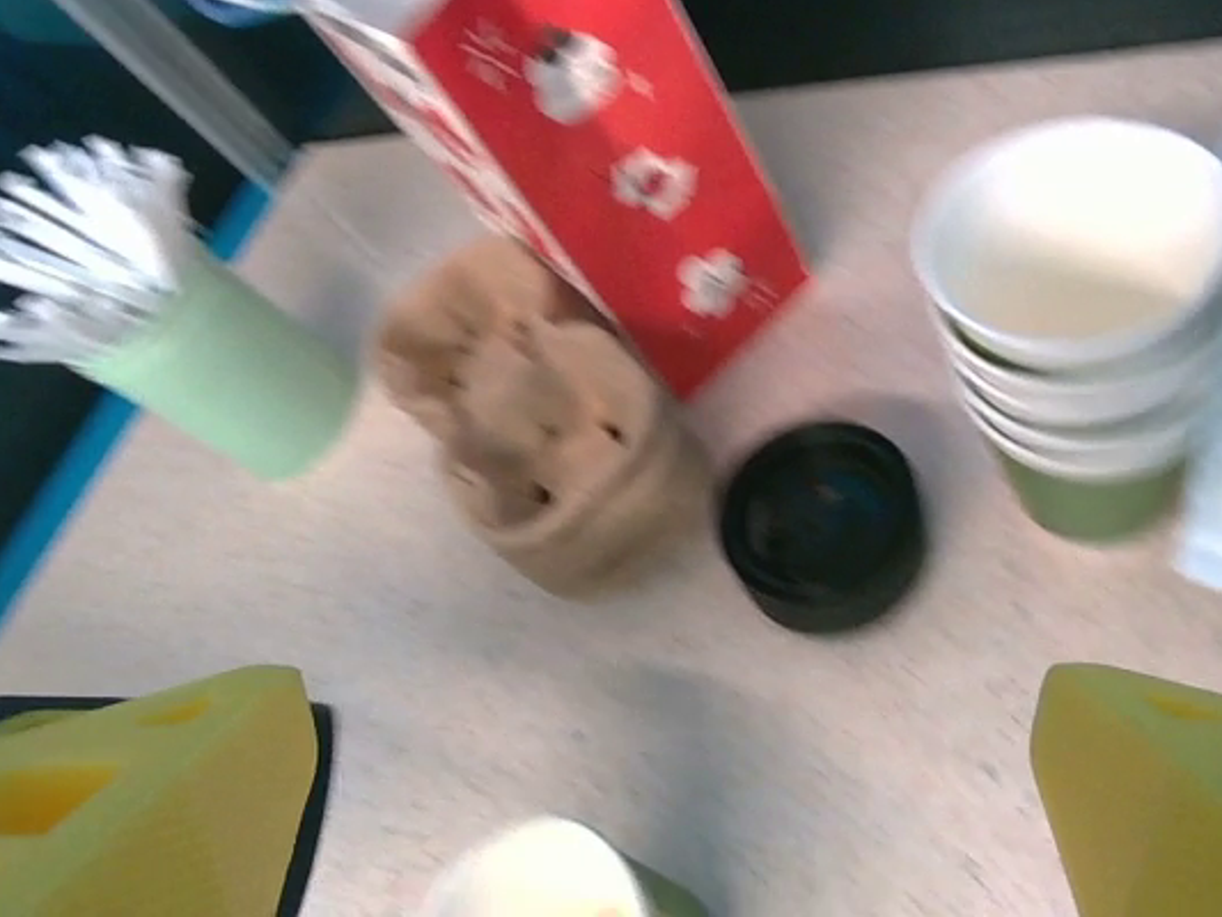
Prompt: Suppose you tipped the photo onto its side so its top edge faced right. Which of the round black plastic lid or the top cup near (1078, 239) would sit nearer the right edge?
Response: the top cup

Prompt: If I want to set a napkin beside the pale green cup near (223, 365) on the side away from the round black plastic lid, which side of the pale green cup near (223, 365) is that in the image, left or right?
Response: left

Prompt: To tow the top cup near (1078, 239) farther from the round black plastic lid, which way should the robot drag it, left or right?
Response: right

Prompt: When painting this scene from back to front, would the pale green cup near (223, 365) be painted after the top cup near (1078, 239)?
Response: no

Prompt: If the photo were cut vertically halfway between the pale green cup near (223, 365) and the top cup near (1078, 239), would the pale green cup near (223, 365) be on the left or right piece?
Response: left

